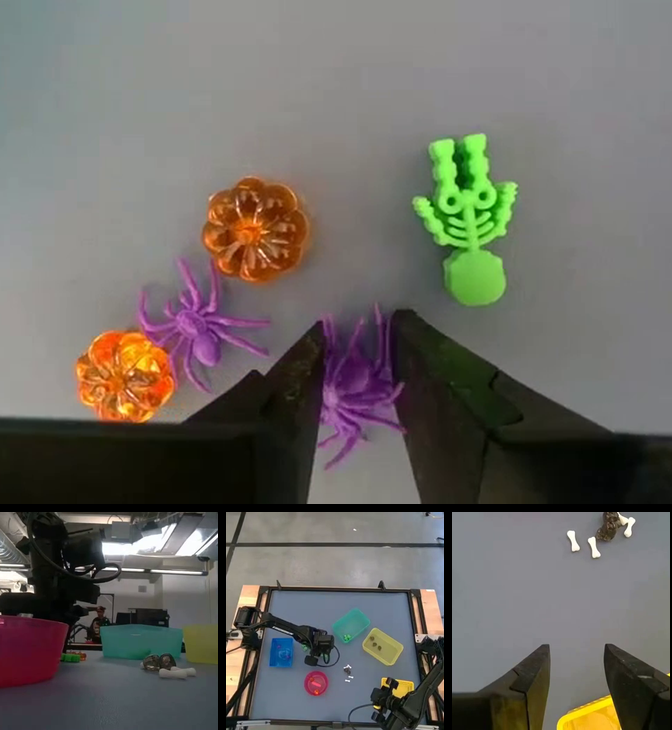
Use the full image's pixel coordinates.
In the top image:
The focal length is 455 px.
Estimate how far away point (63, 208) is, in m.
0.112
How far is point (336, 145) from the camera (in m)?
0.100
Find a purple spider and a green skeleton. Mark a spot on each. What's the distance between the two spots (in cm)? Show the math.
Purple spider: at (354, 393), depth ≈ 10.5 cm
Green skeleton: at (466, 210), depth ≈ 9.0 cm
Difference across the image ≈ 4.5 cm
Depth difference = 10.5 - 9.0 = 1.5 cm
Straight-line distance = sqrt(difference across the image^2 + depth difference^2) = sqrt(4.5^2 + 1.5^2) = 4.7 cm
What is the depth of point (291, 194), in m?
0.099
